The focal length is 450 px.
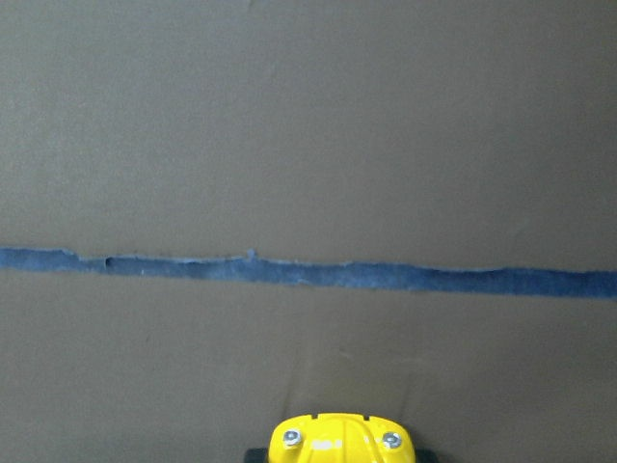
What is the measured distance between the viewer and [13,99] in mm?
179

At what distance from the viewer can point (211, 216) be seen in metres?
0.168

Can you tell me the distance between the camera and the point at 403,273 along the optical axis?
16.1 centimetres

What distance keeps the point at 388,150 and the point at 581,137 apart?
69mm

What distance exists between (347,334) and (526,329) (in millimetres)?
62

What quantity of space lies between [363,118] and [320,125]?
1.6 cm

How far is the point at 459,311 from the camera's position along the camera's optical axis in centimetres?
15.8

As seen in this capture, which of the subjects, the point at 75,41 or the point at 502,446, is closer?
the point at 502,446

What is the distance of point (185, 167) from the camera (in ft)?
0.561

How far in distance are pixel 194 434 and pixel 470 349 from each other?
0.102 metres

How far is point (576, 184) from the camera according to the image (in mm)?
160

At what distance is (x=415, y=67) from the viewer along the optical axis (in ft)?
0.554

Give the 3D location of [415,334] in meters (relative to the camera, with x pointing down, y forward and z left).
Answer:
(0.035, 0.158, -0.037)

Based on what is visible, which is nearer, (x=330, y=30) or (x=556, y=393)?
(x=556, y=393)

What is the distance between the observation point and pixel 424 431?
0.506 feet

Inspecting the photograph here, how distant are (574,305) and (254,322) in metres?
0.112

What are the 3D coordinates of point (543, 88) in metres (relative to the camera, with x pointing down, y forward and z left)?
(-0.054, 0.165, -0.086)

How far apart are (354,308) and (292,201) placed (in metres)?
0.045

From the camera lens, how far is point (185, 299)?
0.543ft

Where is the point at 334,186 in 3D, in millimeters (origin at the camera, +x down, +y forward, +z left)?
(-18, 166, -9)
